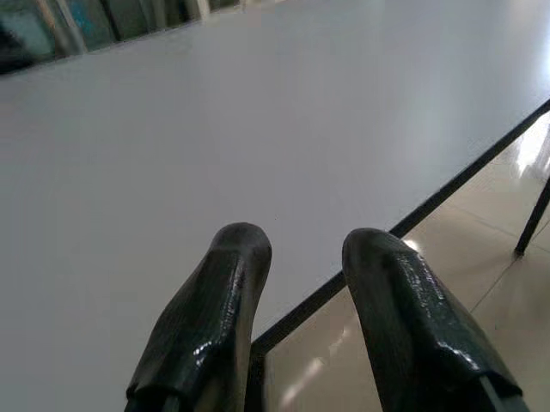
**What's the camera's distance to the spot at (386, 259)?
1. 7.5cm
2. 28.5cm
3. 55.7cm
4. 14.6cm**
1

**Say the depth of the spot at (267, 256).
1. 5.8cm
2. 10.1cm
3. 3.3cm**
2

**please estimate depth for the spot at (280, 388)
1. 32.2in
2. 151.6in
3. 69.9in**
1

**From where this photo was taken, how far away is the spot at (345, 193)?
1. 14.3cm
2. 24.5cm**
2

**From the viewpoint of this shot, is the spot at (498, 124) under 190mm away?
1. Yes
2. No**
2

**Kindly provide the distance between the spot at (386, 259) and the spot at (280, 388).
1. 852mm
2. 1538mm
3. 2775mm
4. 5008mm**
1

